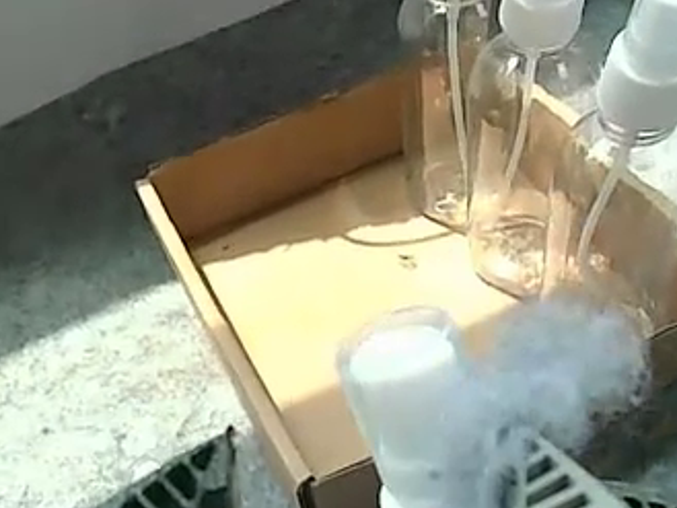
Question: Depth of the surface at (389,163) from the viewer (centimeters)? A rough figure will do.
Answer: ~40 centimeters

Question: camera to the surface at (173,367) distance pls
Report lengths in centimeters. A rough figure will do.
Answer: ~34 centimeters

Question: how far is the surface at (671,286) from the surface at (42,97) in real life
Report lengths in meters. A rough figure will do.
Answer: ~0.31 meters

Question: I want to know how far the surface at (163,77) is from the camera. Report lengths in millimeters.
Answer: ~463 millimeters

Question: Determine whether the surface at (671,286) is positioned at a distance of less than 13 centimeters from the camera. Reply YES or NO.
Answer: NO

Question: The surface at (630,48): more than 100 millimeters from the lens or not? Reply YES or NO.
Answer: YES

